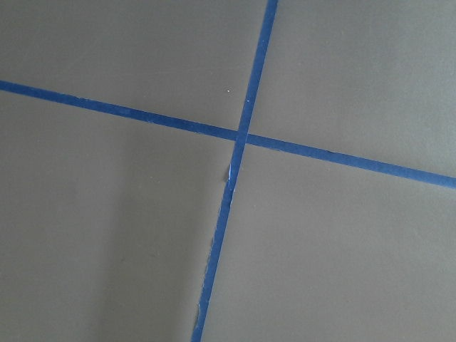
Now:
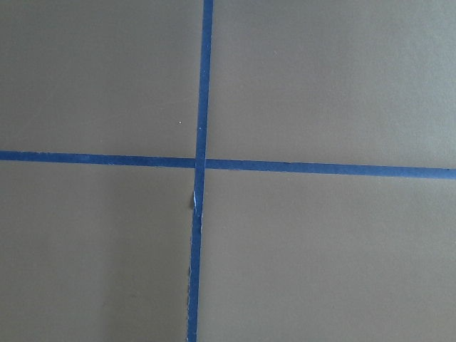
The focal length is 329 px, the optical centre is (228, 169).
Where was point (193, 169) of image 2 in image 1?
[233, 142]
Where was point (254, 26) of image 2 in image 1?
[325, 0]
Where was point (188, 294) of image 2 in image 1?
[207, 264]
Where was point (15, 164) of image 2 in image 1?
[53, 105]
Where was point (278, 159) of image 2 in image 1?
[323, 146]
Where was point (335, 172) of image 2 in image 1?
[378, 170]
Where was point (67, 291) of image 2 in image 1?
[89, 239]
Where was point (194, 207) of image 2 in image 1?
[227, 180]
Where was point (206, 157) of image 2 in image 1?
[249, 131]
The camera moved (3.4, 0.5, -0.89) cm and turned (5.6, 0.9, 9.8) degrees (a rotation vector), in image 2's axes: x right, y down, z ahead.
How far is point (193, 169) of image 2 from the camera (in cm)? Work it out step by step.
Match in image 1: (233, 142)
Lens distortion: small
Corrected for the turn = (233, 142) rotated by (-5.6, -0.9, -9.8) degrees = (226, 174)
Disparity in x = 226 - 193 = 33 px
Pixels from centre = 226 - 228 = -2 px
Depth = (focal length * move right - pixels from centre * move ahead) / disparity = (329 * 3.4 - (-2) * (-0.89)) / 33 = (1118.6 - 1.78) / 33 = 1116.82 / 33 = 33.8 cm
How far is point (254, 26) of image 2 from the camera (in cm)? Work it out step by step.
Match in image 1: (325, 0)
Lens distortion: small
Corrected for the turn = (325, 0) rotated by (-5.6, -0.9, -9.8) degrees = (289, 27)
Disparity in x = 289 - 254 = 35 px
Pixels from centre = 289 - 228 = 61 px
Depth = (focal length * move right - pixels from centre * move ahead) / disparity = (329 * 3.4 - 61 * (-0.89)) / 35 = (1118.6 - (-54.29)) / 35 = 1172.89 / 35 = 33.5 cm
